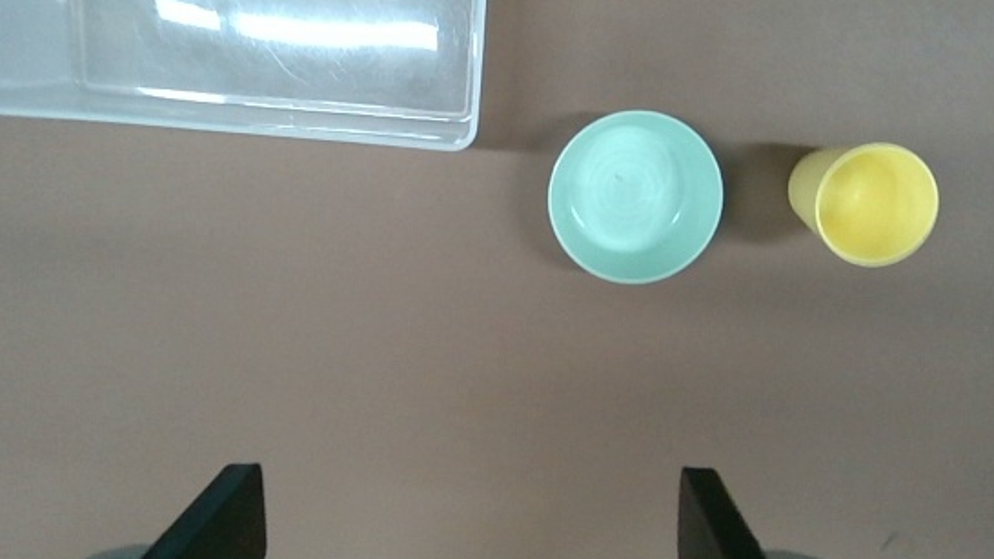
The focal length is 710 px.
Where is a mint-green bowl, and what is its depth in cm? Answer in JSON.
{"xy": [638, 188], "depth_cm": 52.5}
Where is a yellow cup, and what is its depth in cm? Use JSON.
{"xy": [867, 197], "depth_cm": 50.8}
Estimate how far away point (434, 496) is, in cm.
59.0
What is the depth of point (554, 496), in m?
0.586
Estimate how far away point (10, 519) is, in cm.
60.9
